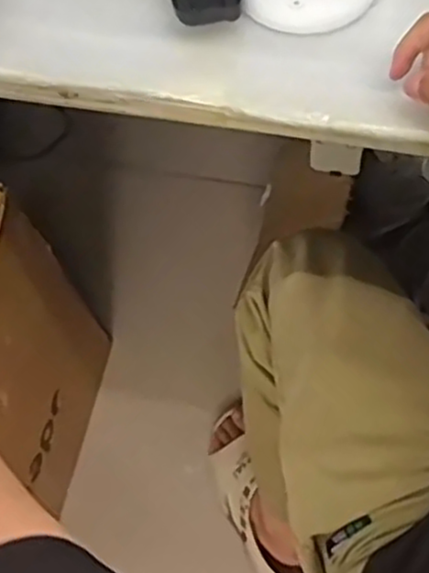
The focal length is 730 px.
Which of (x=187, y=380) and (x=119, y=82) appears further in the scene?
(x=187, y=380)

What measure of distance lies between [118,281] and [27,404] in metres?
0.659

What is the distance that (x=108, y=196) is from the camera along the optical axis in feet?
4.923

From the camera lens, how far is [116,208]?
4.957 feet

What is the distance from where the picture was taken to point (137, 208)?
1.518m

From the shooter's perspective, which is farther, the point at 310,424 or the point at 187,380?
the point at 187,380

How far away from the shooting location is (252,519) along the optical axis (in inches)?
40.70

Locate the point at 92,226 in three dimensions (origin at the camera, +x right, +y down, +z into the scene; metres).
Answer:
(-0.253, -0.125, 1.518)

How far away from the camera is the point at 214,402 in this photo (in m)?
1.624

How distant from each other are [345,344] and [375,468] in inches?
4.12

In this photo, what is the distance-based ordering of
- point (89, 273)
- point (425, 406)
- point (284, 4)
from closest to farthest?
1. point (284, 4)
2. point (425, 406)
3. point (89, 273)

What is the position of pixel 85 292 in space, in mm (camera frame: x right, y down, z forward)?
(-270, 12, 1553)

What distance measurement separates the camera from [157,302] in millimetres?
1580

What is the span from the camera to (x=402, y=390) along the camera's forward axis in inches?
22.91

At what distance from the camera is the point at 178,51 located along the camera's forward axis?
0.517 m

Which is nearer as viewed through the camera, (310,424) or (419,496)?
(419,496)

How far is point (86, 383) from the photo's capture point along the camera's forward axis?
3.855 ft

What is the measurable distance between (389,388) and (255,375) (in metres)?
0.232

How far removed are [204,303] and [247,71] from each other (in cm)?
110.5

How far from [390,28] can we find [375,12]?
0.062ft

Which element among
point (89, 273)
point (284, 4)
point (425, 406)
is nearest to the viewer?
point (284, 4)

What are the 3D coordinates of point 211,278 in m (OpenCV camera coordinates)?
(-0.006, -0.019, 1.579)

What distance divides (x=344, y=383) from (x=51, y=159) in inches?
40.11
